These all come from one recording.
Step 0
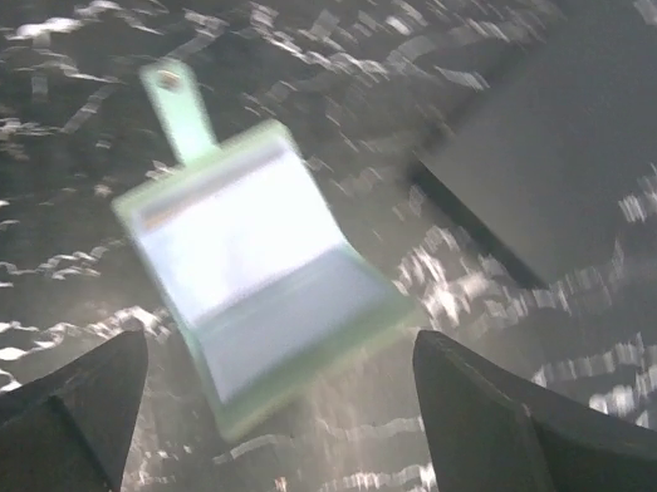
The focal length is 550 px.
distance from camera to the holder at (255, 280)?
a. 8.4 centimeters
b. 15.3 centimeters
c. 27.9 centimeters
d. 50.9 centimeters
c
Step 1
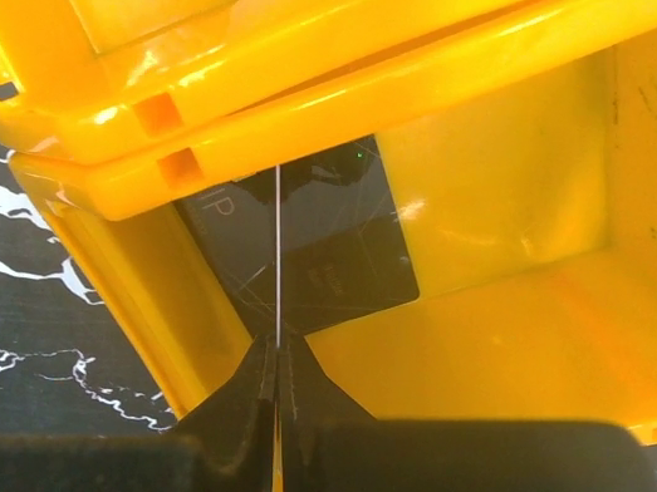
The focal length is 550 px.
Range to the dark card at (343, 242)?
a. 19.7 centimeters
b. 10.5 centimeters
a
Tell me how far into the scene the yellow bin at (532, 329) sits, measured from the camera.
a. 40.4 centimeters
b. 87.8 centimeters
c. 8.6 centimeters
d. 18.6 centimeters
d
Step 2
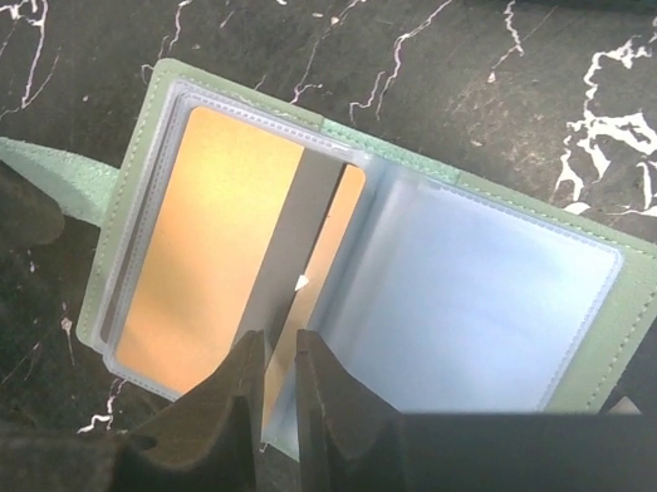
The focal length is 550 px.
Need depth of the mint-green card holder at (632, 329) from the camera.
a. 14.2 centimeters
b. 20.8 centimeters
a
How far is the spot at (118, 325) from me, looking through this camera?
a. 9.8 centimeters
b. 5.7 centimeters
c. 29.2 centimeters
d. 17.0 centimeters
d
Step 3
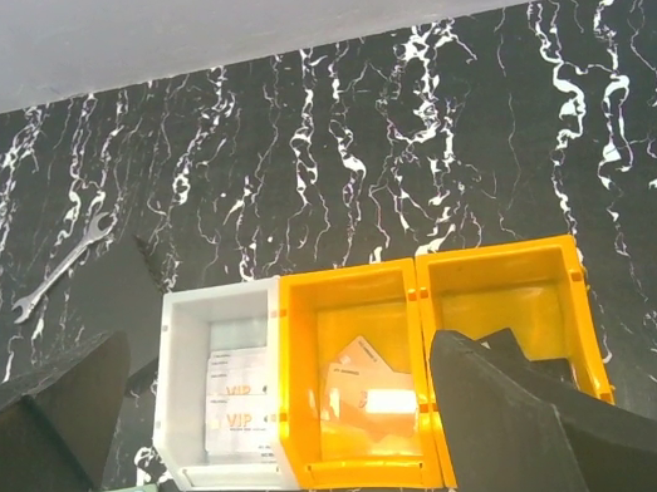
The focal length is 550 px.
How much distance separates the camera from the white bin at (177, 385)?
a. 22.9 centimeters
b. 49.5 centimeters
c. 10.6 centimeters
b
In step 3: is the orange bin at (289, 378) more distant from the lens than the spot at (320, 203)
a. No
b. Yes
a
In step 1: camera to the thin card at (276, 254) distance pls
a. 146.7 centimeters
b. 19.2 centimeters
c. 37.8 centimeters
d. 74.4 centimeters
b
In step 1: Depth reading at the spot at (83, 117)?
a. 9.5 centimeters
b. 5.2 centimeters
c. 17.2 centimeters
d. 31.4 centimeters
a
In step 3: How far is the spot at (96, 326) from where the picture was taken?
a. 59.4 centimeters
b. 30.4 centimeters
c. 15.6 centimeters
a
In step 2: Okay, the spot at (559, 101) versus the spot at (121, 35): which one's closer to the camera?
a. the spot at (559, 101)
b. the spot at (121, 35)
a
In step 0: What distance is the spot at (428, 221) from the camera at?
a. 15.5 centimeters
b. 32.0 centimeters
b
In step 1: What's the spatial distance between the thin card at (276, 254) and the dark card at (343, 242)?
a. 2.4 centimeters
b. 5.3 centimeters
a
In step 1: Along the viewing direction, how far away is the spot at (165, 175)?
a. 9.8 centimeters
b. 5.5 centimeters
a
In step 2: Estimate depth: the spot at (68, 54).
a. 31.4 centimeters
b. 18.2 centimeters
b
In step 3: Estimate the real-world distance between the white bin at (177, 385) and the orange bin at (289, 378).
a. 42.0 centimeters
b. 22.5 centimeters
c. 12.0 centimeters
c
